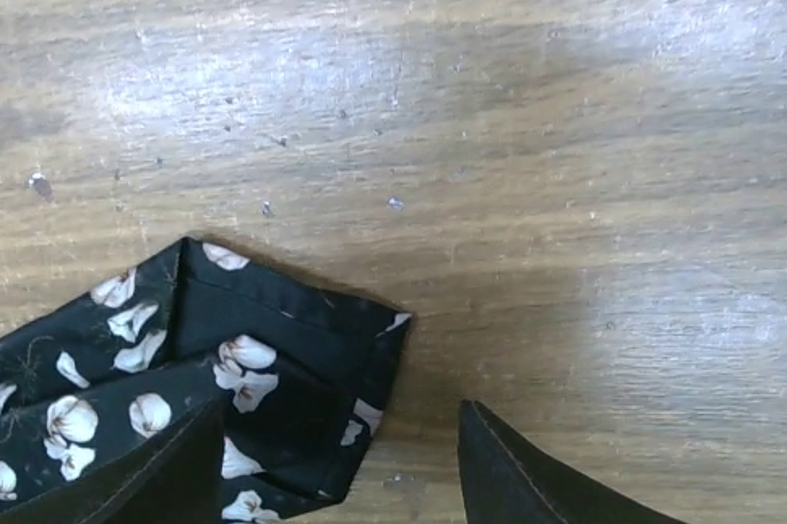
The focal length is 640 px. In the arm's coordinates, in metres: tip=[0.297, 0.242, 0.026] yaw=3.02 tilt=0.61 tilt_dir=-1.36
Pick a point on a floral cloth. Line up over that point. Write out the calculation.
Floral cloth: at (195, 326)
Going straight down, the gripper lands at: (344, 408)
Offset right in the image ≈ -0.037 m
Offset up in the image ≈ 0.019 m
Image right, in the arm's axes = (cos(yaw), sin(yaw)) = (cos(3.02), sin(3.02)) = (-0.993, 0.121)
Image up, in the arm's axes = (-sin(yaw), cos(yaw)) = (-0.121, -0.993)
Move = offset right · image right + offset up · image up = -0.037 · (-0.993, 0.121) + 0.019 · (-0.121, -0.993) = (0.034, -0.023) m
New position = tip + move = (0.297, 0.242) + (0.034, -0.023) = (0.331, 0.219) m
Distance to move = √(0.034² + (-0.023)²) = 0.041 m
Lined up before the move (within 0.02 m)? 0.041 ≥ 0.02, so no
